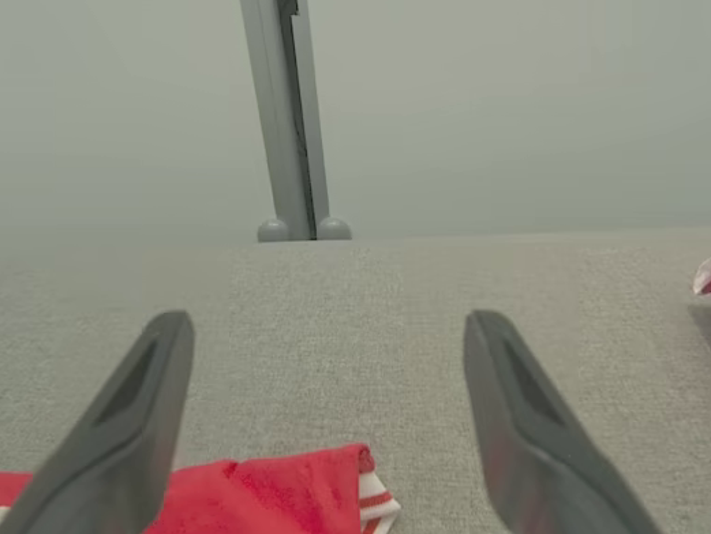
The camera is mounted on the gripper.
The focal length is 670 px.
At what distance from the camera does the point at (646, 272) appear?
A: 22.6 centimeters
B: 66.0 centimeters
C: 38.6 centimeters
C: 38.6 centimeters
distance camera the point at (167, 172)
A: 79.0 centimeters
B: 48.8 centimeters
A: 79.0 centimeters
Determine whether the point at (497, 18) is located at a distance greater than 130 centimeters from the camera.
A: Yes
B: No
B: No
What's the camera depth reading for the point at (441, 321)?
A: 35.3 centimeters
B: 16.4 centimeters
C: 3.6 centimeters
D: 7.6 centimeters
A: 35.3 centimeters
